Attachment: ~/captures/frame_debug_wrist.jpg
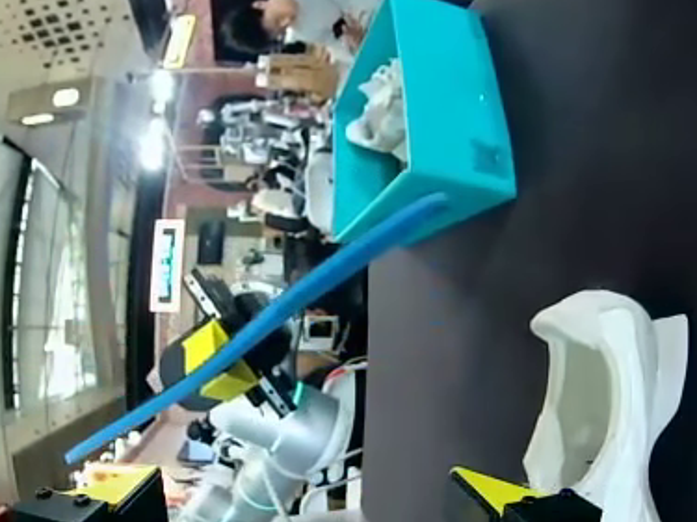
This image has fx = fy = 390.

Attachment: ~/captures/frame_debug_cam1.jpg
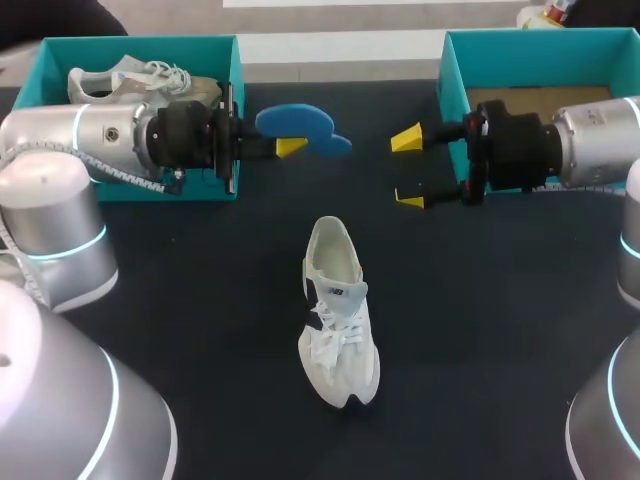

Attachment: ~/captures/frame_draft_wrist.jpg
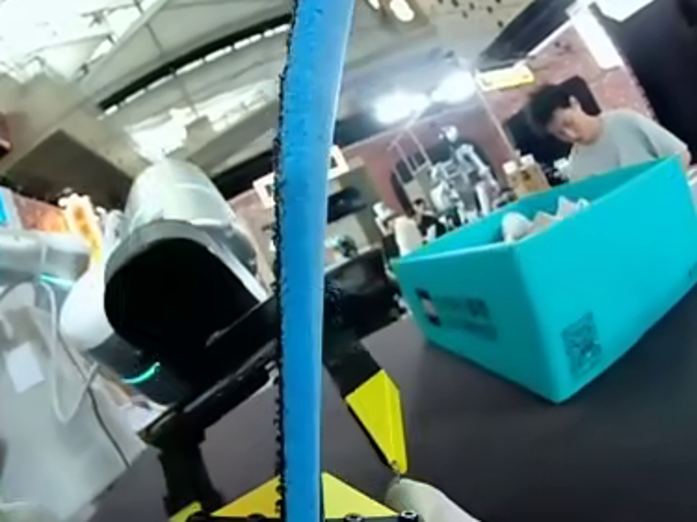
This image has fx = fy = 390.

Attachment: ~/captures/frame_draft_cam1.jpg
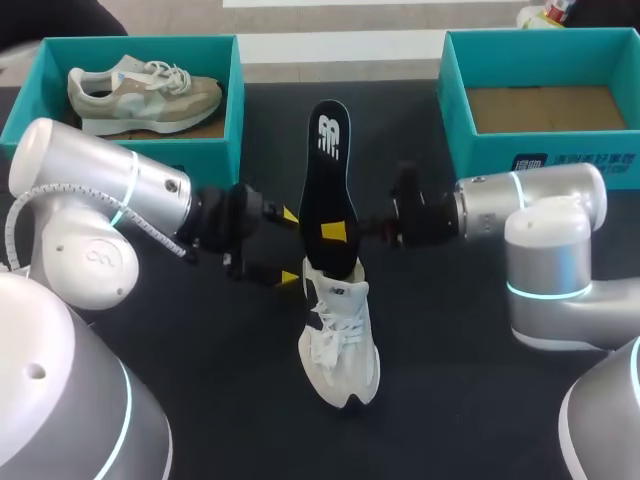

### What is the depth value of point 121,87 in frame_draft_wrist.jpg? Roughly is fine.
4.95m

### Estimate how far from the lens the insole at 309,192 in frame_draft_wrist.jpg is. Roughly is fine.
0.06m

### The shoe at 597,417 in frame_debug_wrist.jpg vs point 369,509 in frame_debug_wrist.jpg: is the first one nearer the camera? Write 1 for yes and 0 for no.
1

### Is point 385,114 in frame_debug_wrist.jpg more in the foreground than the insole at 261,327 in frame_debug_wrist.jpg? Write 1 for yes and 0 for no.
0

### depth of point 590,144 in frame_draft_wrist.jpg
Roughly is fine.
1.32m

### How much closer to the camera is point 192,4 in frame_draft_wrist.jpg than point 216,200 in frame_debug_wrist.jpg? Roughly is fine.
2.31m

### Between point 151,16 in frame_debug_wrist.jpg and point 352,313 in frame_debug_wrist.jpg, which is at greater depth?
Point 151,16 in frame_debug_wrist.jpg

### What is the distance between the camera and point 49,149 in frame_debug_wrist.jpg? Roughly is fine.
4.93m

